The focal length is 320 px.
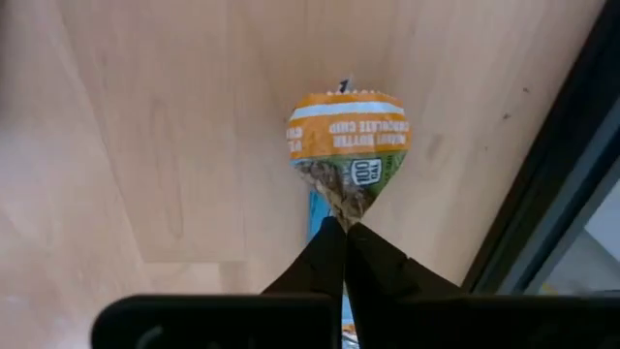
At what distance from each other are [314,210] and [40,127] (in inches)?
3.99

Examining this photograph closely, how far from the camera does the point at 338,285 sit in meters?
0.062

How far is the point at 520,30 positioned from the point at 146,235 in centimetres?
15.9

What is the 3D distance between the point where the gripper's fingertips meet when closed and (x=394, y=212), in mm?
37

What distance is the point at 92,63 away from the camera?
97 mm

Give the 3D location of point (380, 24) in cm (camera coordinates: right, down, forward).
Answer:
(2.1, -4.6, 9.4)

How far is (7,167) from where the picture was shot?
0.115 m

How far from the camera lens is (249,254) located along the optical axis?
0.477 feet

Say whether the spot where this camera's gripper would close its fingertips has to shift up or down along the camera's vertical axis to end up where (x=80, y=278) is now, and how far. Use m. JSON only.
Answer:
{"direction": "down", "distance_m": 0.031}

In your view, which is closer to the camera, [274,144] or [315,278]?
[315,278]

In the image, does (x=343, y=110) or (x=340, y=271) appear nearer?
(x=340, y=271)

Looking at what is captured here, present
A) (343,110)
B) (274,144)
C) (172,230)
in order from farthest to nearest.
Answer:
(172,230), (274,144), (343,110)

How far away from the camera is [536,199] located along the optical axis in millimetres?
125

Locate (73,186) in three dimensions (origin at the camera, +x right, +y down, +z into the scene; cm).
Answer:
(-9.3, 0.4, 12.1)

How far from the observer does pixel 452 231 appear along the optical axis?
0.470 feet

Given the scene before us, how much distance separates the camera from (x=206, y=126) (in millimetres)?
110

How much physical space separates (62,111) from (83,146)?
13 mm

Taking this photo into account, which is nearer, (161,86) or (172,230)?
(161,86)

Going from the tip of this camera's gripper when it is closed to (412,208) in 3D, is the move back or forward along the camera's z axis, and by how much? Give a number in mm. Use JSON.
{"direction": "forward", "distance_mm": 26}

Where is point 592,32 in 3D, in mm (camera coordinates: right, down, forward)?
(87, -45, 97)

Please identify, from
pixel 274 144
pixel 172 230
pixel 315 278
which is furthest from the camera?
pixel 172 230

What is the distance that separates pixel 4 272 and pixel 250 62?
0.506 feet

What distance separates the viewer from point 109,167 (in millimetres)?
117

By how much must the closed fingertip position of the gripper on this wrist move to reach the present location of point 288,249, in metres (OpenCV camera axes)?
(-0.022, 0.015, 0.036)

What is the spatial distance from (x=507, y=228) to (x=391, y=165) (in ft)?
0.267

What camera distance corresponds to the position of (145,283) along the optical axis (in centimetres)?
15.3
